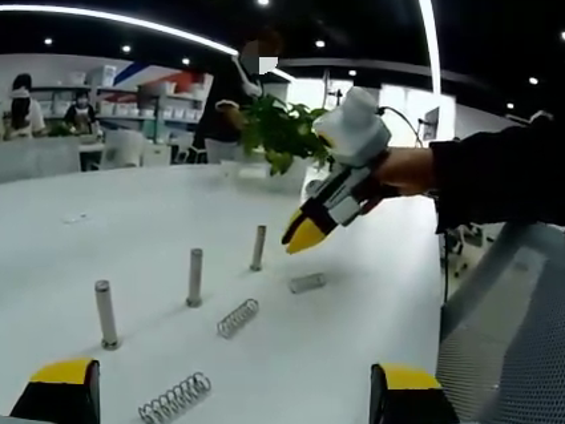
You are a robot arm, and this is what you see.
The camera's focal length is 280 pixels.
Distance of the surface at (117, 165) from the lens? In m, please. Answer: ~2.388 meters
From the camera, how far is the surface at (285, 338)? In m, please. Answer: ~0.234 meters
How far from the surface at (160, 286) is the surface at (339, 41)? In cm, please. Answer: ~478.3 centimeters
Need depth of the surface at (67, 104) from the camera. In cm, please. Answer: ~318.6 centimeters
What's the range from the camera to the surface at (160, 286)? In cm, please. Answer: ~27.7 centimeters
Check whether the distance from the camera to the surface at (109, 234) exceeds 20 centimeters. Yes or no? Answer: yes
